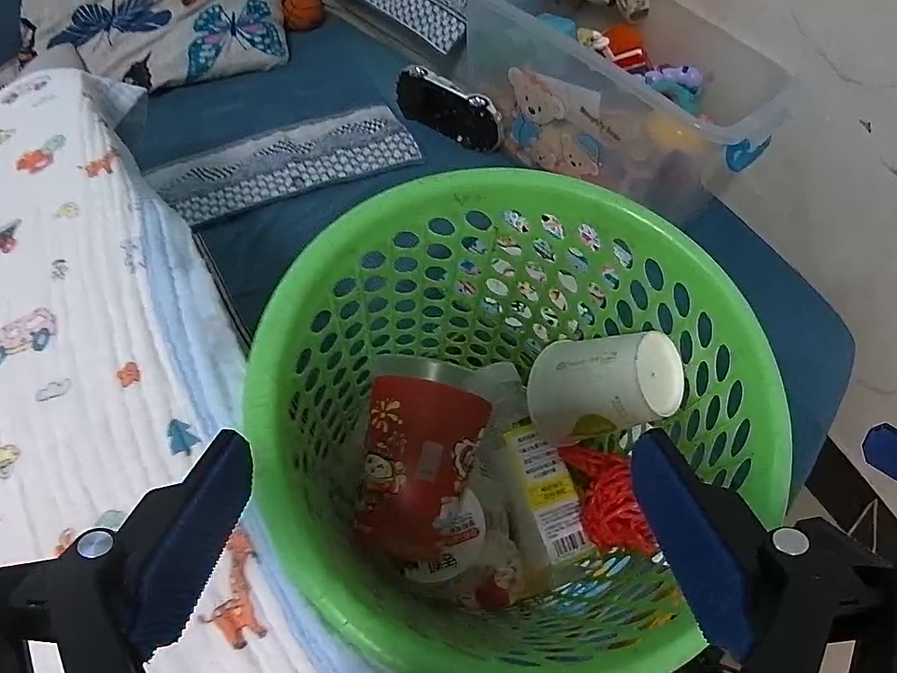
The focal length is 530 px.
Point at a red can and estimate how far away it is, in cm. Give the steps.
Pixel: (427, 427)
Edge pixels: (365, 456), (472, 466)
Size in the image = sqrt((472 - 365)^2 + (466 - 456)^2) = 107 px
Physical size: about 6.3 cm
Distance = focal length * physical size / size in the image = 530 * 6.3 / 107 = 31.2 cm
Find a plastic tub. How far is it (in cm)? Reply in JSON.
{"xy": [579, 118], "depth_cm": 61.6}
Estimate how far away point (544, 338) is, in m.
0.389
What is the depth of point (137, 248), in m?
0.255
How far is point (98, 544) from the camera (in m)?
0.065
